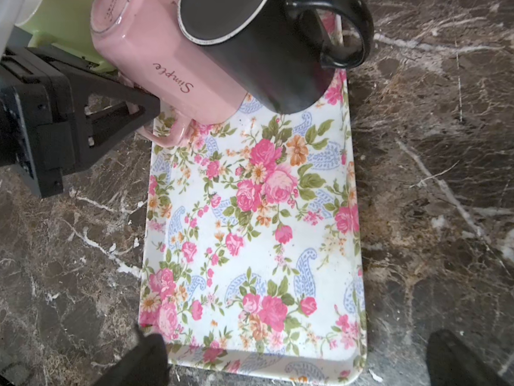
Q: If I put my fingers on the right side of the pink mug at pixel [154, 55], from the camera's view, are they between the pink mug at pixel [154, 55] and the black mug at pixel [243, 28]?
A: Yes.
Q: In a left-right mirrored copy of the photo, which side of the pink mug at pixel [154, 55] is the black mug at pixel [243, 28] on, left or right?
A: Left.
